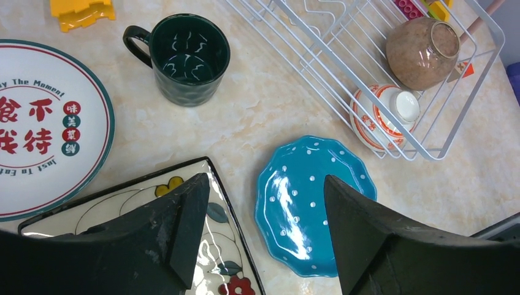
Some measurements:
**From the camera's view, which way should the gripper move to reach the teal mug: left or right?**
left

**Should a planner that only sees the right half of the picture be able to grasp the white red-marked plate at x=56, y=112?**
no

